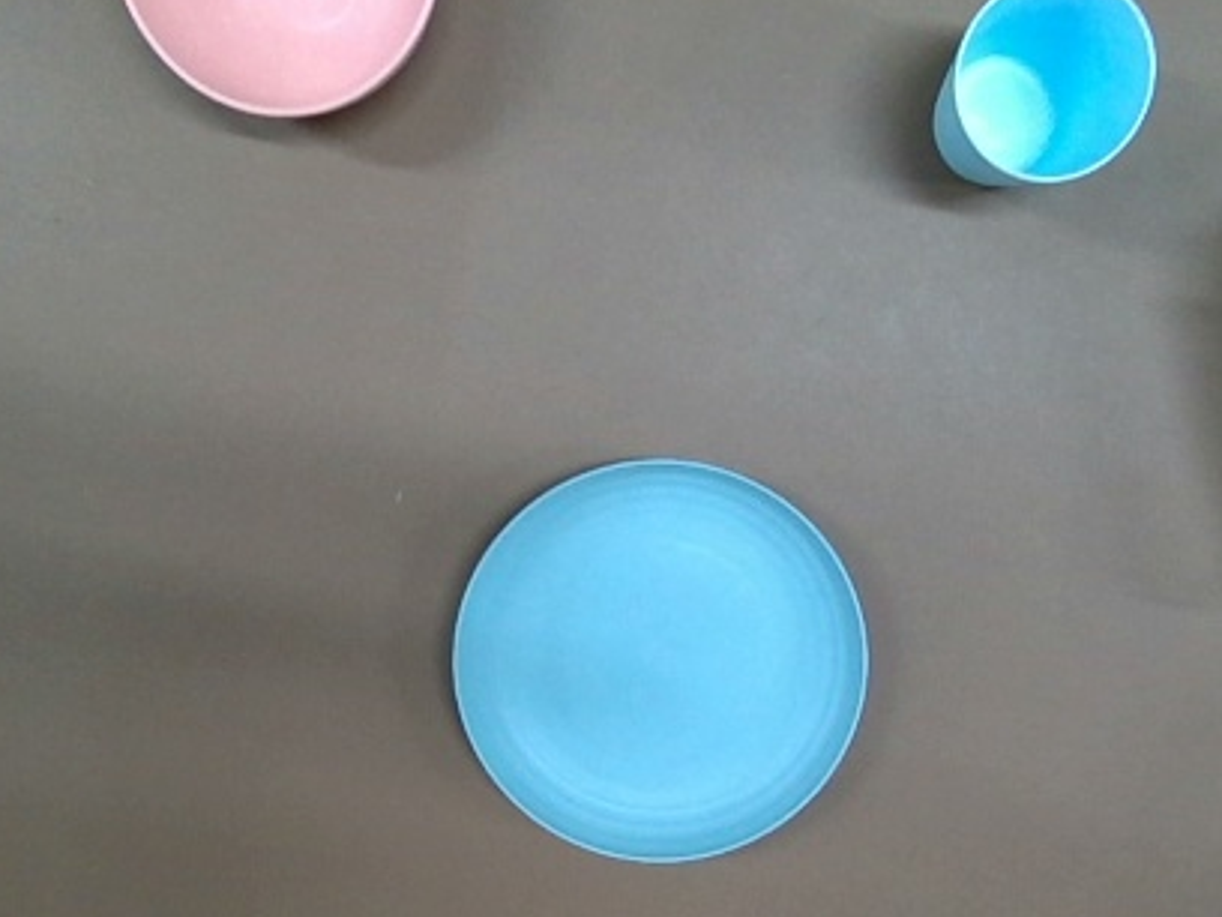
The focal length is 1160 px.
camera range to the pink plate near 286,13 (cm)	51.6
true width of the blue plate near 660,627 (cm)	20.1
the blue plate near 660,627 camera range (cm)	57.8
